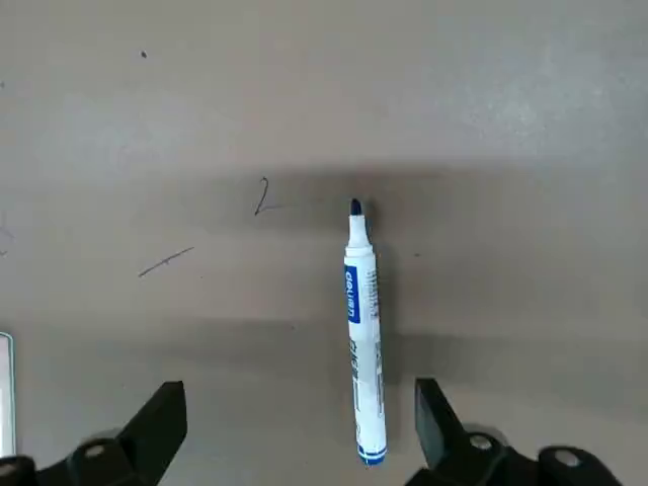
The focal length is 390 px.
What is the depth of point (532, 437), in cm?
18.7
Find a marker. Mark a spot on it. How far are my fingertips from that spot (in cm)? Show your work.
Where the fingertips would meet: at (303, 382), depth ≈ 15.6 cm
Marker: at (365, 354), depth ≈ 17.5 cm
Forward = object depth - fingertip depth = 17.5 - 15.6 = 1.9 cm
Right of the fingertips ≈ 2.6 cm
Down from the fingertips ≈ -0.5 cm
Total distance = √(forward² + right² + down²) = √(1.9² + 2.6² + (-0.5)²) = 3.3 cm
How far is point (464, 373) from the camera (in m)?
0.19
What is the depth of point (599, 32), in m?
0.15
